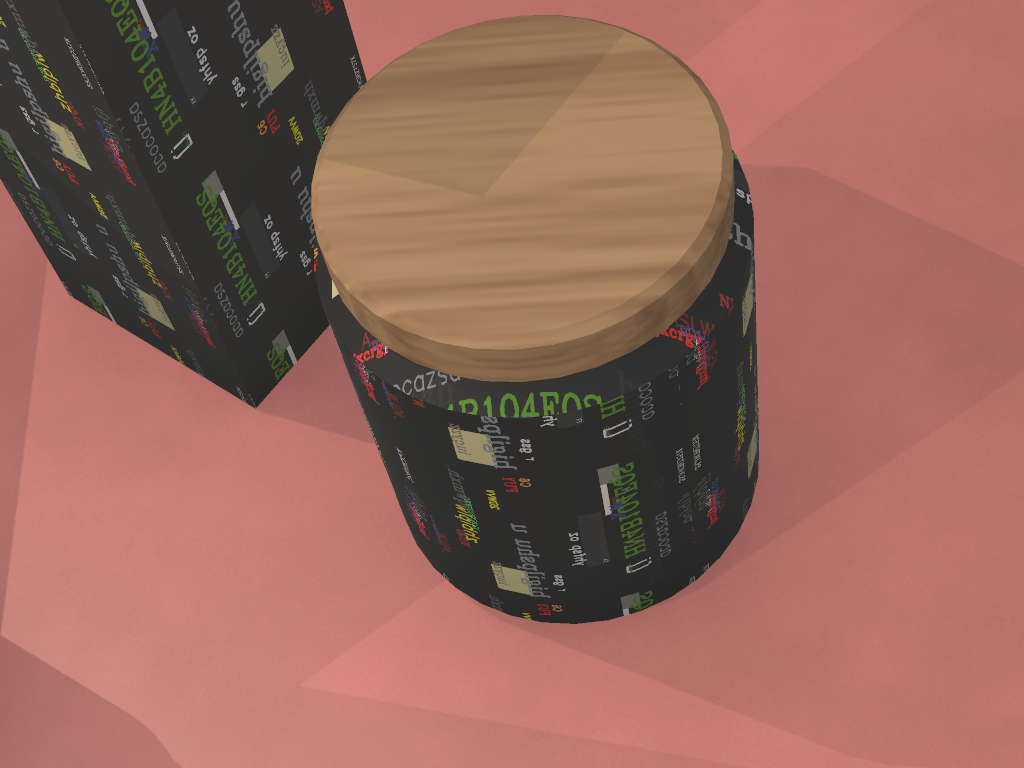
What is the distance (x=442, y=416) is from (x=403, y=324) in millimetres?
24

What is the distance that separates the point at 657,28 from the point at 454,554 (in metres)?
0.19

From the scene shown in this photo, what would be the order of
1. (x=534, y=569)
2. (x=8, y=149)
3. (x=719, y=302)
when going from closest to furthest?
(x=719, y=302)
(x=534, y=569)
(x=8, y=149)

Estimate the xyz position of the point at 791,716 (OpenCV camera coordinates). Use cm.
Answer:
(6.3, 7.5, 39.7)

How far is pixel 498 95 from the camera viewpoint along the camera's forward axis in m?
0.35

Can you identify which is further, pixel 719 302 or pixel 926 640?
pixel 926 640

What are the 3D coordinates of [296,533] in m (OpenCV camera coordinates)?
(-0.054, 0.037, 0.439)

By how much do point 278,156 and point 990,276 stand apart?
184 mm

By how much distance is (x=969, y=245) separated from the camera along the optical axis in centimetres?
45.9

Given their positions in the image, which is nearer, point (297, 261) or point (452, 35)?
point (452, 35)

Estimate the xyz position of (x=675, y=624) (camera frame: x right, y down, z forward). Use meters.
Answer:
(0.038, 0.056, 0.413)

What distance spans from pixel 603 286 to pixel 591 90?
1.86 inches

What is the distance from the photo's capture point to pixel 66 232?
17.50 inches

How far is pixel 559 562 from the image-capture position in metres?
0.38

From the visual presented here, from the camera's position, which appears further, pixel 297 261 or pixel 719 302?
pixel 297 261

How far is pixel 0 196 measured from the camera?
1.678 ft

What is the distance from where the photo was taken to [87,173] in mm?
400

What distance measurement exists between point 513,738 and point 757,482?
0.09m

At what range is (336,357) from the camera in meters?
0.47

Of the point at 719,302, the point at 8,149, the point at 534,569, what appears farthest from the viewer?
the point at 8,149

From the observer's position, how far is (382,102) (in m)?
0.35

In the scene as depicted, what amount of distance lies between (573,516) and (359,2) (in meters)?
0.23

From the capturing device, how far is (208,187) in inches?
15.73
